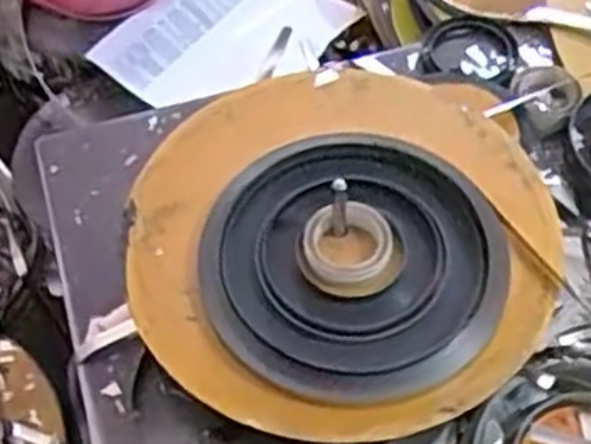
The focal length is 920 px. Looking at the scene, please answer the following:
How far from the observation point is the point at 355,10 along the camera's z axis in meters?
1.09

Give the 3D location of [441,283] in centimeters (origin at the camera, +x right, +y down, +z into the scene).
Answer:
(9.5, 4.0, 59.9)

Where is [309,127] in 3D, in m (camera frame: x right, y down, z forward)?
(0.010, -0.070, 0.683)

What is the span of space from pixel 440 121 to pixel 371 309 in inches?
6.79

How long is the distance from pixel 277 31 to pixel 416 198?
1.668 ft

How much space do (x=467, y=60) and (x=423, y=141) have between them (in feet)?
0.49

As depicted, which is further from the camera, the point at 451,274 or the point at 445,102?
the point at 445,102

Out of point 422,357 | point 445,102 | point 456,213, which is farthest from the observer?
point 445,102

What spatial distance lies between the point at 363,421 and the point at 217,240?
0.16 meters

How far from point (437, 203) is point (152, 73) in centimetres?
48.0

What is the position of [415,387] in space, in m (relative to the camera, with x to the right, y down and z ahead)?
(0.073, 0.101, 0.565)

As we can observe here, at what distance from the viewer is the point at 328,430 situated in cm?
55.6

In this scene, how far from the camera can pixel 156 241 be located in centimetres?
63.6

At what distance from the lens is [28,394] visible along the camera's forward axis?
963mm

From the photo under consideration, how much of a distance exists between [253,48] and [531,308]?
58.0 centimetres

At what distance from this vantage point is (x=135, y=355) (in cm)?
63.7

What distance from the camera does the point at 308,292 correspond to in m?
0.60

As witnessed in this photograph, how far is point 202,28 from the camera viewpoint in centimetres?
106.6

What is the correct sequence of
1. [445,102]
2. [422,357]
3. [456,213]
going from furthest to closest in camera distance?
[445,102]
[456,213]
[422,357]

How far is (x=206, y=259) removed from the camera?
2.037 feet

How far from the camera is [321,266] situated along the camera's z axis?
2.002 ft

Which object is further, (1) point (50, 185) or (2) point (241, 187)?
(1) point (50, 185)

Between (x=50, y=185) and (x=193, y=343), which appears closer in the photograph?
(x=193, y=343)
